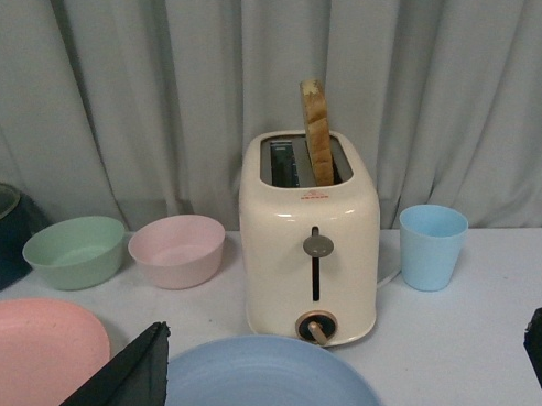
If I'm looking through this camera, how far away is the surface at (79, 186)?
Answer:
~60.2 cm
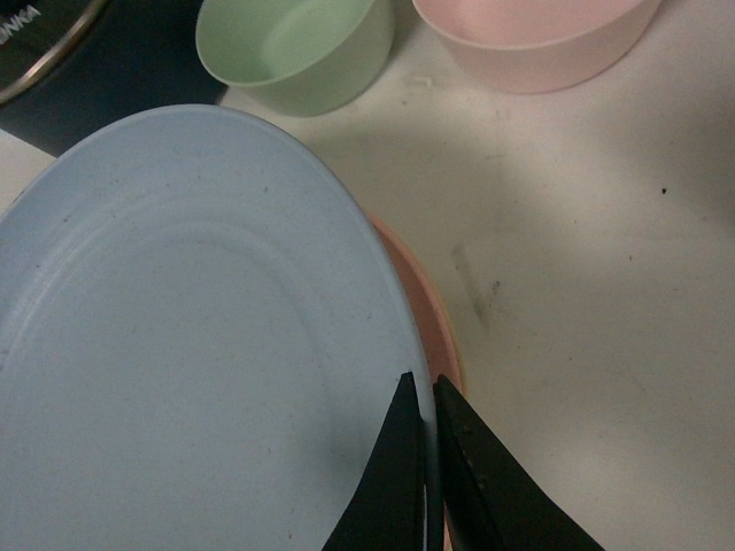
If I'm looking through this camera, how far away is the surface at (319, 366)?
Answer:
~12.4 cm
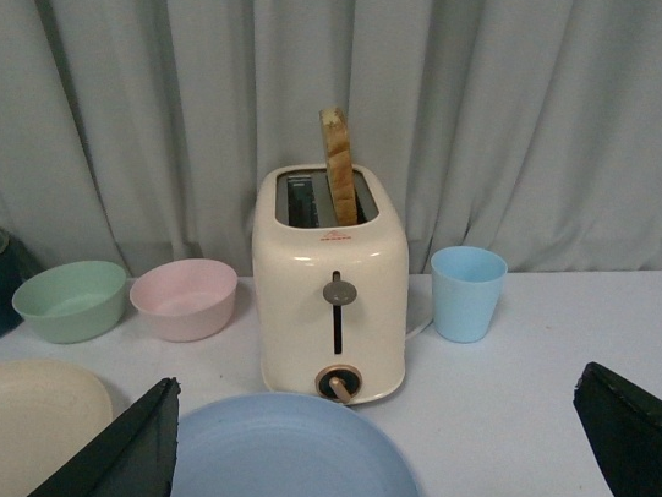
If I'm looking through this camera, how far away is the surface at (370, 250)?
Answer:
~36.8 cm
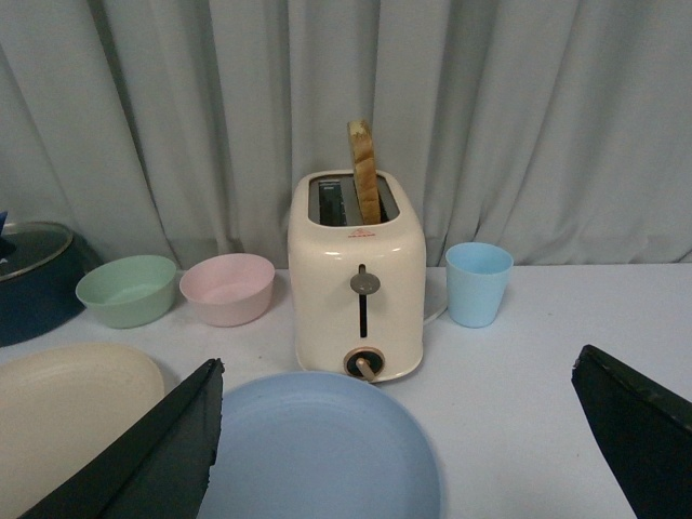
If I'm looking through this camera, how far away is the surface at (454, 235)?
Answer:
~58.8 cm
